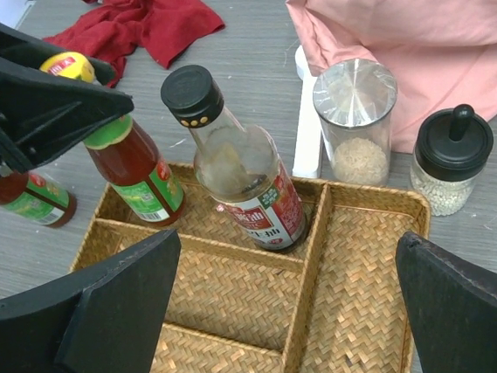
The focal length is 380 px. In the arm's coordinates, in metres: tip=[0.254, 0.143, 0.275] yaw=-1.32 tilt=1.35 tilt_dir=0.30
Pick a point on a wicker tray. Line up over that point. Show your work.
Wicker tray: pixel (256, 295)
Where the gripper would land: (341, 326)
Offset right in the image ≈ -0.089 m
Offset up in the image ≈ 0.034 m
Image right, in the arm's axes = (cos(yaw), sin(yaw)) = (cos(-1.32), sin(-1.32)) = (0.248, -0.969)
Image up, in the arm's axes = (-sin(yaw), cos(yaw)) = (0.969, 0.248)
Move = offset right × image right + offset up × image up = -0.089 × (0.248, -0.969) + 0.034 × (0.969, 0.248) = (0.011, 0.095) m
Target = tip + move = (0.254, 0.143) + (0.011, 0.095) = (0.265, 0.238) m
Distance to move = √(0.011² + 0.095²) = 0.096 m
Lined up before the move (within 0.02 m)? 0.096 ≥ 0.02, so no
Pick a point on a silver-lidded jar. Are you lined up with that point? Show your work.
Silver-lidded jar: pixel (356, 93)
Where the gripper would land: (341, 326)
Offset right in the image ≈ 0.036 m
Offset up in the image ≈ 0.157 m
Image right, in the arm's axes = (cos(yaw), sin(yaw)) = (cos(-1.32), sin(-1.32)) = (0.248, -0.969)
Image up, in the arm's axes = (-sin(yaw), cos(yaw)) = (0.969, 0.248)
Move = offset right × image right + offset up × image up = 0.036 × (0.248, -0.969) + 0.157 × (0.969, 0.248) = (0.161, 0.004) m
Target = tip + move = (0.254, 0.143) + (0.161, 0.004) = (0.415, 0.147) m
Distance to move = √(0.161² + 0.004²) = 0.161 m
Lined up (within 0.02 m)? 0.161 ≥ 0.02, so no
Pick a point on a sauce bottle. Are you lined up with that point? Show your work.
Sauce bottle: pixel (238, 164)
Where the gripper would land: (341, 326)
Offset right in the image ≈ -0.050 m
Offset up in the image ≈ 0.084 m
Image right, in the arm's axes = (cos(yaw), sin(yaw)) = (cos(-1.32), sin(-1.32)) = (0.248, -0.969)
Image up, in the arm's axes = (-sin(yaw), cos(yaw)) = (0.969, 0.248)
Move = offset right × image right + offset up × image up = -0.050 × (0.248, -0.969) + 0.084 × (0.969, 0.248) = (0.069, 0.069) m
Target = tip + move = (0.254, 0.143) + (0.069, 0.069) = (0.323, 0.212) m
Distance to move = √(0.069² + 0.069²) = 0.098 m
Lined up (within 0.02 m)? 0.098 ≥ 0.02, so no
